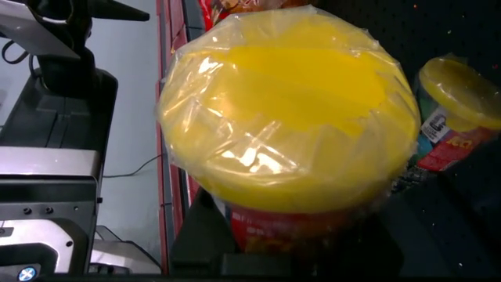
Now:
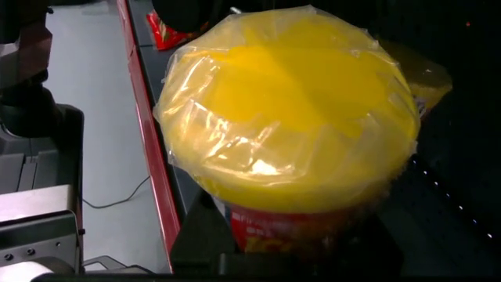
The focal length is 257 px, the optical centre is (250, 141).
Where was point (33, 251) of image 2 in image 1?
[51, 210]
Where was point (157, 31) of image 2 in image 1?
[208, 15]
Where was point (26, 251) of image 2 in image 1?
[44, 209]
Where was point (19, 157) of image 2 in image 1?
[52, 114]
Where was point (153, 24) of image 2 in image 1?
[204, 8]
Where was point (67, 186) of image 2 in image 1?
[94, 152]
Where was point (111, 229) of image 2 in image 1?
[112, 199]
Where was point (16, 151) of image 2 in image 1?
[50, 107]
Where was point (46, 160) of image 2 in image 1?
[77, 121]
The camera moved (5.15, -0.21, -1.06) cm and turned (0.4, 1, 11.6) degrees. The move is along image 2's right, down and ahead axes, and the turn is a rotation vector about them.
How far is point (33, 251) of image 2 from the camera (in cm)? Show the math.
Same point in image 1: (51, 210)
Lens distortion: small
With the camera's turn undone = (51, 210) rotated by (-0.4, -1, -11.6) degrees = (62, 253)
Disparity in x = 62 - 33 = 29 px
Pixels from centre = 62 - 250 = -188 px
Depth = (focal length * move right - pixels from centre * move ahead) / disparity = (257 * 5.15 - (-188) * (-1.06)) / 29 = (1323.55 - 199.28) / 29 = 1124.27 / 29 = 38.8 cm
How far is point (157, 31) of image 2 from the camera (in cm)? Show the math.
Same point in image 1: (208, 15)
Lens distortion: small
With the camera's turn undone = (208, 15) rotated by (-0.4, -1, -11.6) degrees = (179, 28)
Disparity in x = 179 - 157 = 22 px
Pixels from centre = 179 - 250 = -71 px
Depth = (focal length * move right - pixels from centre * move ahead) / disparity = (257 * 5.15 - (-71) * (-1.06)) / 22 = (1323.55 - 75.26) / 22 = 1248.29 / 22 = 56.7 cm
